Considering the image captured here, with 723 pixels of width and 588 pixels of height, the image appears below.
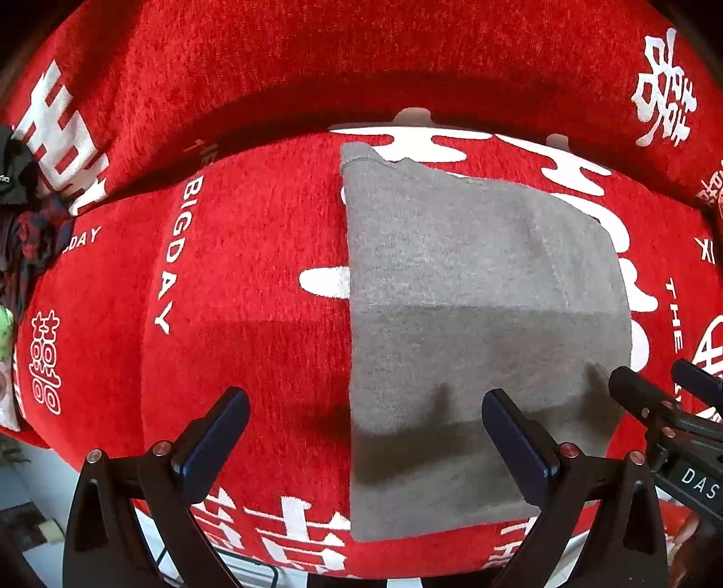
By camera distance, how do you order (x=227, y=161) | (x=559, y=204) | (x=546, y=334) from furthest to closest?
(x=227, y=161) > (x=559, y=204) > (x=546, y=334)

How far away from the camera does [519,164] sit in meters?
0.238

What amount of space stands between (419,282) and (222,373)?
173 millimetres

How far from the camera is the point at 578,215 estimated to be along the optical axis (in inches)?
6.88

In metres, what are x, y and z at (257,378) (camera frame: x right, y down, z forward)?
(-0.083, 0.055, 0.204)

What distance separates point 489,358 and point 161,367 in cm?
29.0

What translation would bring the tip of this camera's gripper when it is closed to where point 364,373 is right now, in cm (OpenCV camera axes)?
(0.1, 0.0, 1.7)

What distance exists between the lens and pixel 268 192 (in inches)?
9.76

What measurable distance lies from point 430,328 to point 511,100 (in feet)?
0.833

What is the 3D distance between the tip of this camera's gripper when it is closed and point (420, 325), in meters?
0.045

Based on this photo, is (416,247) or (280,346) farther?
(280,346)

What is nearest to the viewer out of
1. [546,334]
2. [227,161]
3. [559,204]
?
[546,334]

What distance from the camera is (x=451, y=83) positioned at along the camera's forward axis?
0.188 meters

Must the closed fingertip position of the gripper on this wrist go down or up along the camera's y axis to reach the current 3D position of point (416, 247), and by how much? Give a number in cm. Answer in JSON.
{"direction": "up", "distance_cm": 7.1}

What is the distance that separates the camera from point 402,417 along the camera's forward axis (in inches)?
5.64

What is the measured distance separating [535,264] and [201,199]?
33.2 centimetres

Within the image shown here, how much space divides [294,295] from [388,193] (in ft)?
0.347

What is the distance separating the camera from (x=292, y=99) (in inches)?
8.13

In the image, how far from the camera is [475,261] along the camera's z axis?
162 mm

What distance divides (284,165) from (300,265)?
12.3 centimetres

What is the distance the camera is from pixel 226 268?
231 millimetres

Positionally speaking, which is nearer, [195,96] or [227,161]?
[195,96]

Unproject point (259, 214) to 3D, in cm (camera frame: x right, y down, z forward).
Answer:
(-9.9, -9.0, 24.2)

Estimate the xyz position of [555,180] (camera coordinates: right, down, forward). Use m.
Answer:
(0.215, -0.143, 0.233)

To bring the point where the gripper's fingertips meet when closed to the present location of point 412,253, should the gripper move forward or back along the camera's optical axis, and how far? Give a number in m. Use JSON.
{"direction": "forward", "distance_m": 0.028}

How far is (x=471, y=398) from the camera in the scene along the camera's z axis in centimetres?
14.3
